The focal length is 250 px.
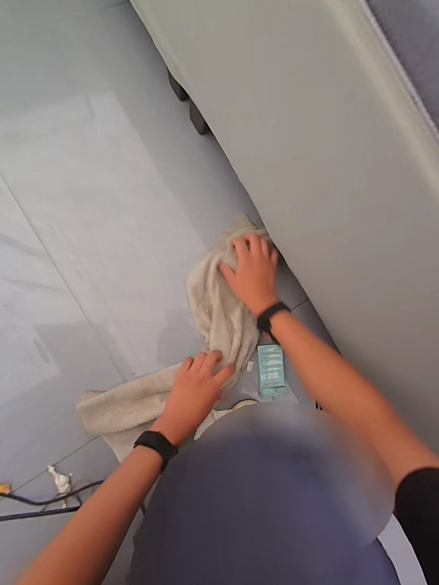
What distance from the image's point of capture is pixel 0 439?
0.504 m

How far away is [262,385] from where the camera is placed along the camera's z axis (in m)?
0.544

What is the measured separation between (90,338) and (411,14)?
1.935 ft

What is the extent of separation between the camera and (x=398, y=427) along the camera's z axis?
28.1 cm

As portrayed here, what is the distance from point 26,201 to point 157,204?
26.6 cm

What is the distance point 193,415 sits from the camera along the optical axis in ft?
1.391

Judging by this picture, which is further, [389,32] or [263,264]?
[263,264]

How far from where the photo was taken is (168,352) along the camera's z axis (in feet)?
1.711

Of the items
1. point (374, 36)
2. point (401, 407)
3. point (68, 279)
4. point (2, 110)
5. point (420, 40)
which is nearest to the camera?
point (420, 40)

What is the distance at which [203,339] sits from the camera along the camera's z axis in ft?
1.718

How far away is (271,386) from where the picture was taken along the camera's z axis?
54.6 cm

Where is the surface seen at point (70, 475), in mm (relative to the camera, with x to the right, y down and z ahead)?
(-280, 345, 467)

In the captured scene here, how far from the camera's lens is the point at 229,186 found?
58.5 centimetres

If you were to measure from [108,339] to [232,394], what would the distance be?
0.291 metres

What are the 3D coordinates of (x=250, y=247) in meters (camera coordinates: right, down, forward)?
(0.063, -0.094, 0.516)

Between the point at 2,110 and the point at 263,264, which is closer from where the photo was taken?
the point at 263,264

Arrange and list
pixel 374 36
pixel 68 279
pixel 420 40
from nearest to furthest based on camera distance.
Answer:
1. pixel 420 40
2. pixel 374 36
3. pixel 68 279

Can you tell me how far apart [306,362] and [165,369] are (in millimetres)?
278

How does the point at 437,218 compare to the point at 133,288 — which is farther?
the point at 133,288

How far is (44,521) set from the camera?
0.490 metres

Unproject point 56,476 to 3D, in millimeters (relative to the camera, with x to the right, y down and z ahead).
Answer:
(-301, 341, 458)

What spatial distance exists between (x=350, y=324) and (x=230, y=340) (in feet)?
0.749

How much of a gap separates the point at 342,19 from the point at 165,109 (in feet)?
1.574
